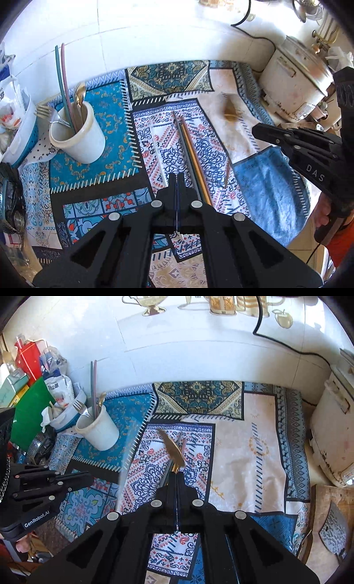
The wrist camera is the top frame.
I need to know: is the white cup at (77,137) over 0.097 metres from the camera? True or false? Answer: True
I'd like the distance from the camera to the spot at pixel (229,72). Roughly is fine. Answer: ~0.39 metres
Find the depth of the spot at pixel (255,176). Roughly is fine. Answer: ~0.27 metres
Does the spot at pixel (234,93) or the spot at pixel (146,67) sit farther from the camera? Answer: The spot at pixel (234,93)
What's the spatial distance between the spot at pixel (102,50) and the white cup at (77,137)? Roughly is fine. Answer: ~0.21 metres
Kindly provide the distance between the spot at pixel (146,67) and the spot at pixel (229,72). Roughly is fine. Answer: ~0.27 metres
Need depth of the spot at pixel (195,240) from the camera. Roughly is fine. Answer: ~0.20 metres
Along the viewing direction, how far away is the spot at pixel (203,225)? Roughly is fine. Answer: ~0.06 metres
